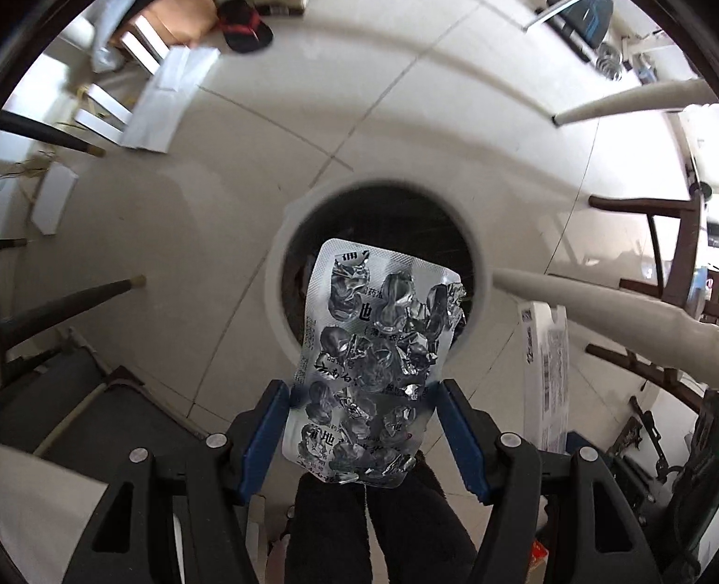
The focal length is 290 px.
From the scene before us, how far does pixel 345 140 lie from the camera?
58.1cm

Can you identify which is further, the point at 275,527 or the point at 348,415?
the point at 275,527

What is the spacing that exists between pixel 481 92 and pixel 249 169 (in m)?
0.646

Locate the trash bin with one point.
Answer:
[275, 280]

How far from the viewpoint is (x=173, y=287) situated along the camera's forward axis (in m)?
0.562

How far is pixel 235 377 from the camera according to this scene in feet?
2.059

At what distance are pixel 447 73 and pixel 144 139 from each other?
2.553 feet

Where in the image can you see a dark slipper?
(246, 30)

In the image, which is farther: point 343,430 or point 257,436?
point 343,430

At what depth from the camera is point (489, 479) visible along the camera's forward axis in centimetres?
5.8

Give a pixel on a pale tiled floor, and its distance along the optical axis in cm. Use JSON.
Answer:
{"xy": [405, 108], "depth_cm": 58.6}

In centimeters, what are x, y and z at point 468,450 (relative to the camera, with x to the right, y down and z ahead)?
(3.4, 4.9, 7.4)

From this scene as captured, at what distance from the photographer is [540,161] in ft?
2.186

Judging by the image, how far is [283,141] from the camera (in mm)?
557

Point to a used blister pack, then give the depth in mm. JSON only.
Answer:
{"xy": [372, 360], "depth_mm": 104}

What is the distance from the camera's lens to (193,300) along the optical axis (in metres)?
0.577

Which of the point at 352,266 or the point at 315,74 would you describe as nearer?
the point at 352,266

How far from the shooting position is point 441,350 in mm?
105

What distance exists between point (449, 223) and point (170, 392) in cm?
74.7

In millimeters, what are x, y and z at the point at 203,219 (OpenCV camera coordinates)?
(-344, -164, 552)

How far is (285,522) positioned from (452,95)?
51.76 inches
